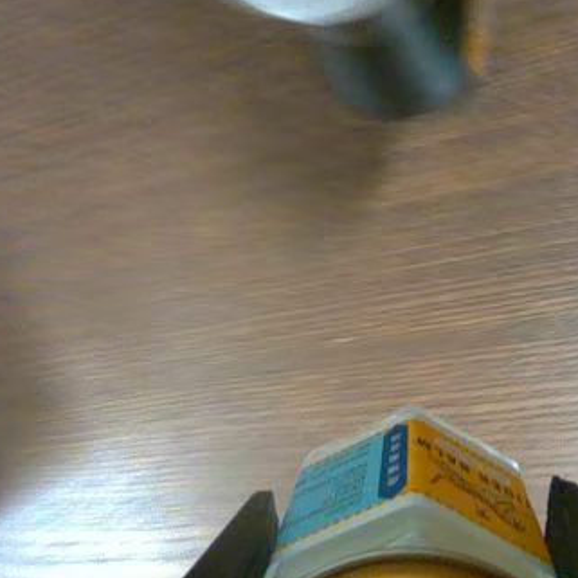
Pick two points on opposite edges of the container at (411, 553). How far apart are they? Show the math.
True size ~ 3.4 cm
Opposite edges: (282, 523), (536, 521)
Size in the image = sqrt((536 - 282)**2 + (523 - 521)**2) = 254 px
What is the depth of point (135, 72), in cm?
18.1
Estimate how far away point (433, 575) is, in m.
0.06
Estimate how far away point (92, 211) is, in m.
0.20
